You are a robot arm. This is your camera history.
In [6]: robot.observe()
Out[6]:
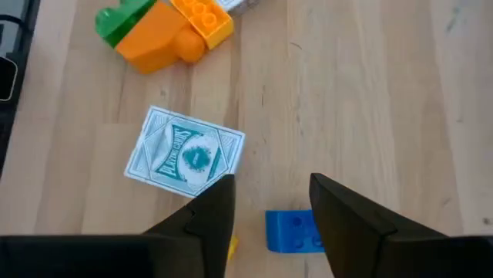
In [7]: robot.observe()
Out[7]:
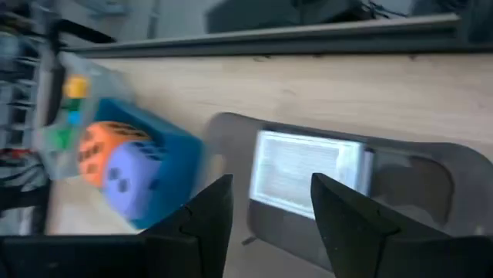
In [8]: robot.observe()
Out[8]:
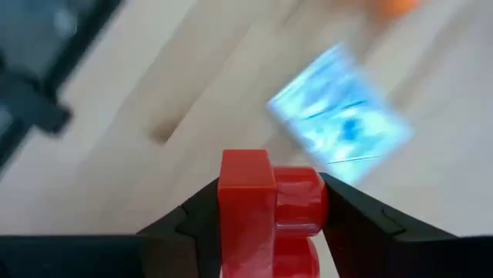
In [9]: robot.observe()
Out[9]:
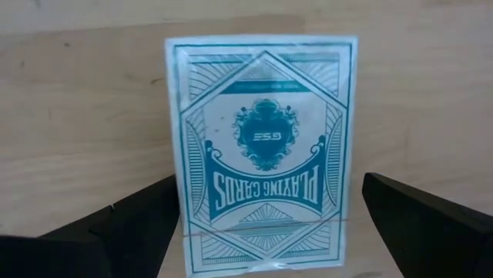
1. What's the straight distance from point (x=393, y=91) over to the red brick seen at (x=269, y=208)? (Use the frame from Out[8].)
Straight line: 7.3 inches.
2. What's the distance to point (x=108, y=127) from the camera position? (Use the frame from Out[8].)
7.8 inches from the camera.
